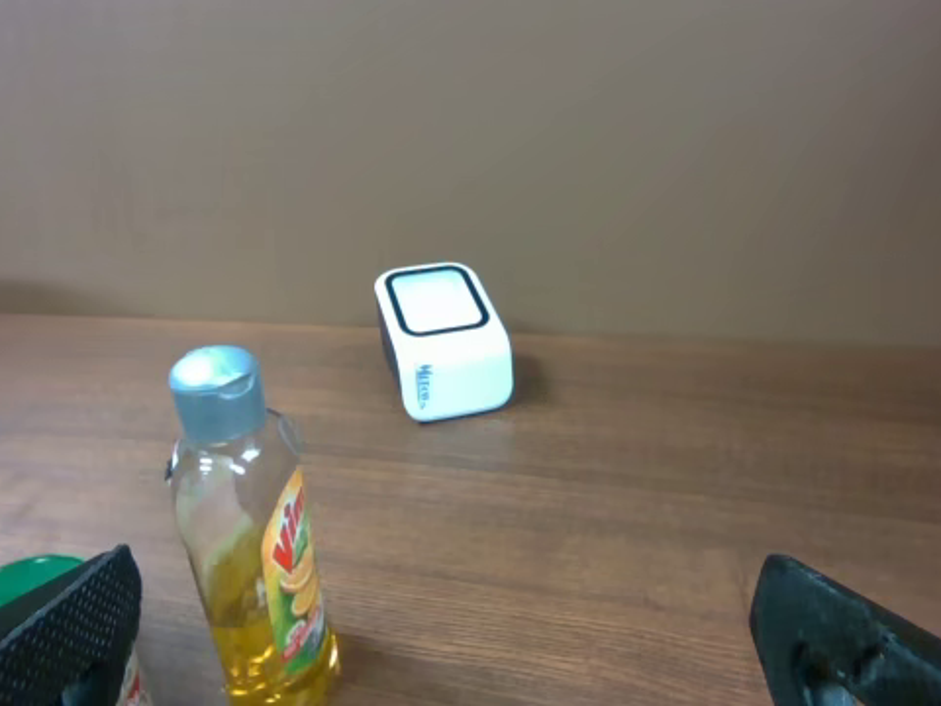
Q: Which way do you tap the white barcode scanner, left or right in this view, to open the gap between it and the bottle at x=238, y=481?
A: Right
Q: Which direction, left or right, in the image should the bottle at x=238, y=481 be carried to place it onto the white barcode scanner?
A: Right
